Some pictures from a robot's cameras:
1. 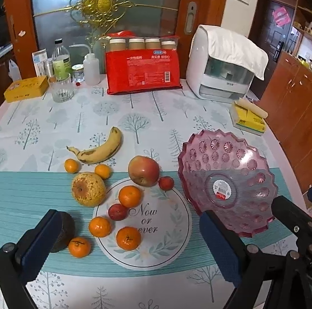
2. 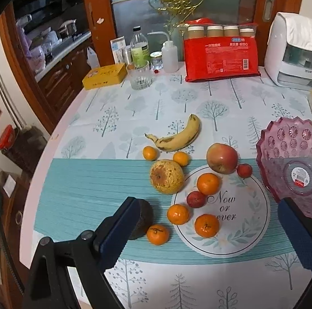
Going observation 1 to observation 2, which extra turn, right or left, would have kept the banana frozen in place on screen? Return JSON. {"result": "right"}
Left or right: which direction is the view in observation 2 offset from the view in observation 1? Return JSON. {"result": "left"}
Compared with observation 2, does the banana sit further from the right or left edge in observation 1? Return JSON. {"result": "right"}
